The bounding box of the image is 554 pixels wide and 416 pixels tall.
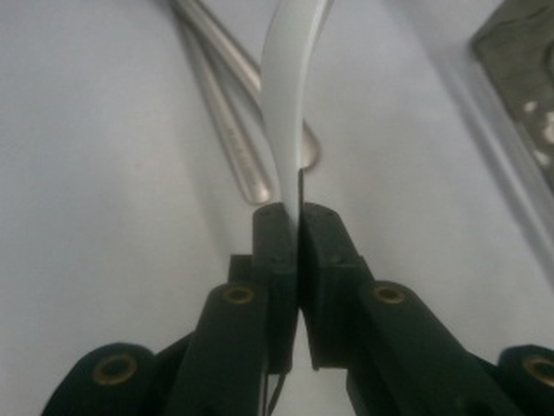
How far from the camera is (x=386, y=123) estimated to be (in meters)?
0.190

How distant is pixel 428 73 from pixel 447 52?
0.058 feet

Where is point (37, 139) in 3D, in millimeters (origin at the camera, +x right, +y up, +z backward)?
(-112, 32, -170)

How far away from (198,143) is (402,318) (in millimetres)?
137

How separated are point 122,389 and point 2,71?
0.632 ft

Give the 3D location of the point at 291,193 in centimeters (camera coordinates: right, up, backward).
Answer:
(0.3, 0.4, -9.1)

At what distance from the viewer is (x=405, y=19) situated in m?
0.206

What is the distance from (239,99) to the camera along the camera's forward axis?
18.5 centimetres

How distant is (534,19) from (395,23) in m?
0.063

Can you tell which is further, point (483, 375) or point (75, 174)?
point (75, 174)

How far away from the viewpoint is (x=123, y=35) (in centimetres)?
18.8

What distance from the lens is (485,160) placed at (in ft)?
0.623

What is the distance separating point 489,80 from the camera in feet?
0.657

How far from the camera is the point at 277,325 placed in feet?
0.248

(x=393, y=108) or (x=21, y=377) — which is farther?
(x=393, y=108)

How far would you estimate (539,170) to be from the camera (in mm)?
189

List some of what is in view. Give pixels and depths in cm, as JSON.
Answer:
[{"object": "white spoon", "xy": [286, 96], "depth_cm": 9.3}]
